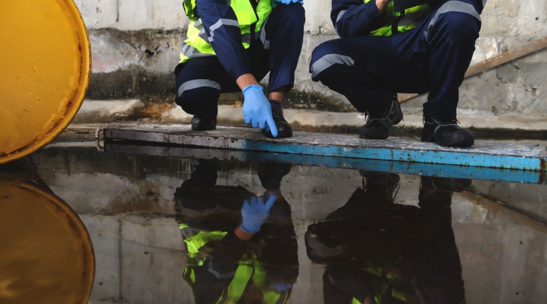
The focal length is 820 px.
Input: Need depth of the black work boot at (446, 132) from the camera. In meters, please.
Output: 2.92 m.
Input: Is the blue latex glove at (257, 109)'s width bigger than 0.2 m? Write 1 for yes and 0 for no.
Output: 0
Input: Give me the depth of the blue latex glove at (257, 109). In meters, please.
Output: 2.94 m.
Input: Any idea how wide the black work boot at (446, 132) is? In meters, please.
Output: 0.09 m.
